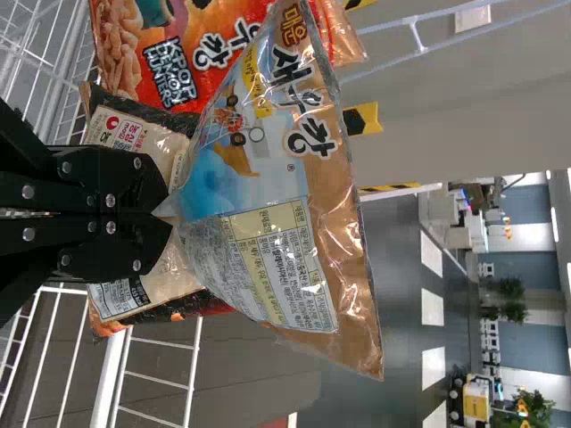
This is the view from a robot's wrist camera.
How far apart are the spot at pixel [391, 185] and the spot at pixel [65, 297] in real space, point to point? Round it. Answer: Best guess: 1.9 m.
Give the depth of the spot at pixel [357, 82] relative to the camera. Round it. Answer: It's roughly 1.5 m from the lens.
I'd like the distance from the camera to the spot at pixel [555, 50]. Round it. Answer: Approximately 1.1 m.
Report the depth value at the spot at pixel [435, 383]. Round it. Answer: Around 5.2 m.
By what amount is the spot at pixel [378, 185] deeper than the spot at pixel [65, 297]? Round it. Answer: By about 1.7 m.
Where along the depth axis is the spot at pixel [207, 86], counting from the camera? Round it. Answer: Roughly 0.3 m.
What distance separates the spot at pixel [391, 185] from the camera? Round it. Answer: Looks like 2.1 m.
